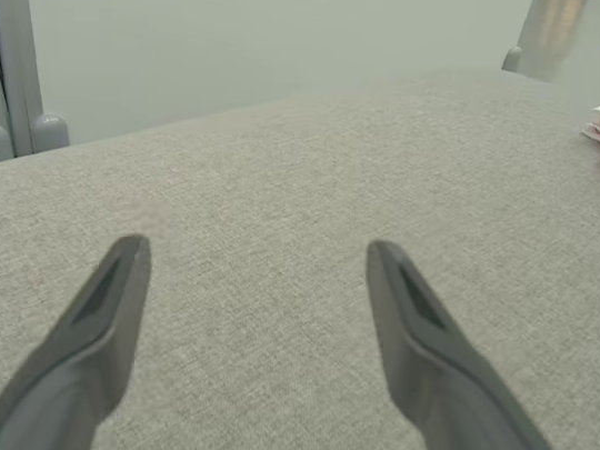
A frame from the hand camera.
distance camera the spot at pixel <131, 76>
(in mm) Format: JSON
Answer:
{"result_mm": 672}
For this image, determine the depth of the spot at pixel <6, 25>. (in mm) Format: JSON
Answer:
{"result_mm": 548}
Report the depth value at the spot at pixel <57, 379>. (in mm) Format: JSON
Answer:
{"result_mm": 69}
